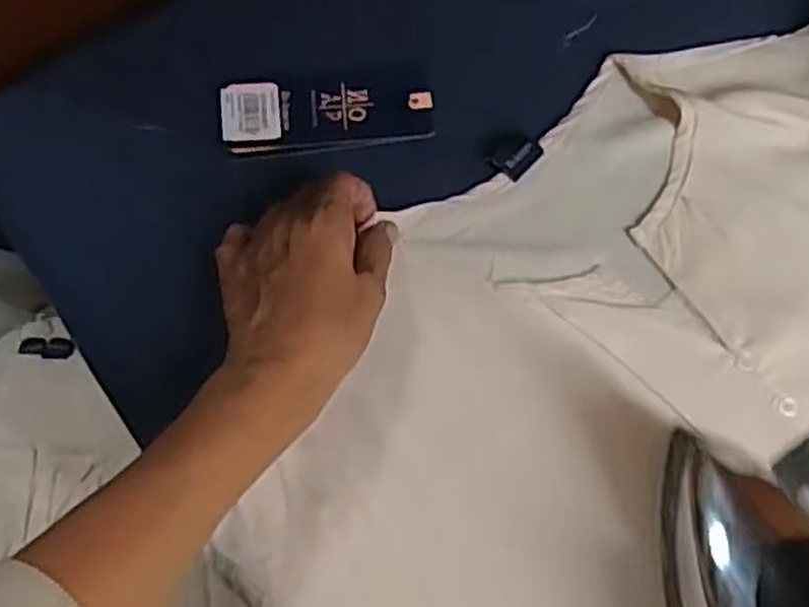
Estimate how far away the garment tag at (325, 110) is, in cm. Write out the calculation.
Endpoints: (218, 122), (434, 100)
Physical span ~ 12.2 cm
Span in pixels = sqrt((434 - 218)**2 + (122 - 100)**2) = 217 px
Focal length ~ 810 px
Depth = focal length * physical span / span in pixels = 810 * 12.2 / 217 = 45.5 cm
